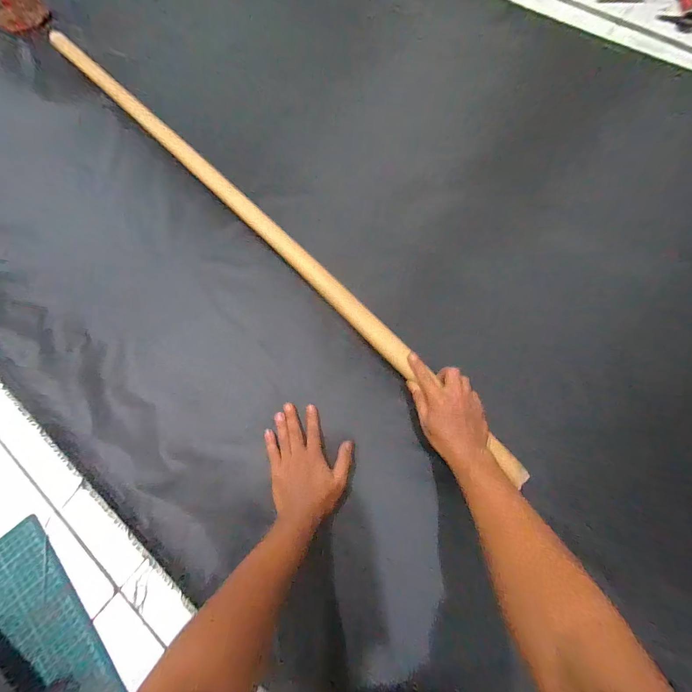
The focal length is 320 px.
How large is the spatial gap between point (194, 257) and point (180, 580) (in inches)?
21.86

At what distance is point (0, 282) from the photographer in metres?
0.628

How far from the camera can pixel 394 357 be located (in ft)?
1.705

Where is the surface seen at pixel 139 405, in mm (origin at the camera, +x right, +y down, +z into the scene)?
(-348, 101, 543)

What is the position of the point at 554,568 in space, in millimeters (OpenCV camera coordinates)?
(181, 192, 279)

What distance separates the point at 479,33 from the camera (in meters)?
1.012

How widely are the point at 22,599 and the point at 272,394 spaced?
0.431 metres

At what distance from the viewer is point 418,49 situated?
3.533 feet

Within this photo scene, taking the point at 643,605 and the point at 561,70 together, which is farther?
the point at 561,70

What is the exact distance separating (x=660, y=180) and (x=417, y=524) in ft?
2.786

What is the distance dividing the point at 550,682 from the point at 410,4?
5.299ft

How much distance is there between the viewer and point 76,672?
1.345 feet

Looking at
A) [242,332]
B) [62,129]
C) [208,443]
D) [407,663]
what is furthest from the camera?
[62,129]

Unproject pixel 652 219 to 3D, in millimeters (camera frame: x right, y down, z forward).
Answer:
(611, -252, 644)

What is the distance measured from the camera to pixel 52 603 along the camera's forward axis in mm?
445

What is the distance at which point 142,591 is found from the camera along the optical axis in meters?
0.449

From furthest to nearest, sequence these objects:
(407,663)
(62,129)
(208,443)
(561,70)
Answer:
1. (561,70)
2. (62,129)
3. (208,443)
4. (407,663)

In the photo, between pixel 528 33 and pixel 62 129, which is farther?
pixel 528 33

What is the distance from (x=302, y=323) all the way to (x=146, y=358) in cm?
28.8

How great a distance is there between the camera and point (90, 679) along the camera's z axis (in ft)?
1.342

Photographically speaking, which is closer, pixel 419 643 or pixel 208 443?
pixel 419 643

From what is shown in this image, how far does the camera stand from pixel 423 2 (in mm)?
1057

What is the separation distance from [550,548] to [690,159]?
0.854m
